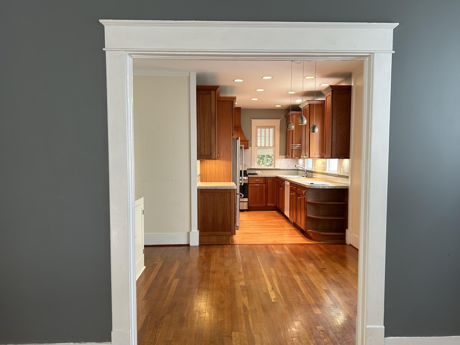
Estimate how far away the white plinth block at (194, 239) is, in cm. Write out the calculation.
Opposite edges: (193, 230), (193, 245)
Physical size ~ 23.7 cm
Apparent size = 245 - 230 = 15 px
Focal length ~ 410 px
Distance from the camera = focal length * physical size / apparent size = 410 * 23.7 / 15 = 647.8 cm
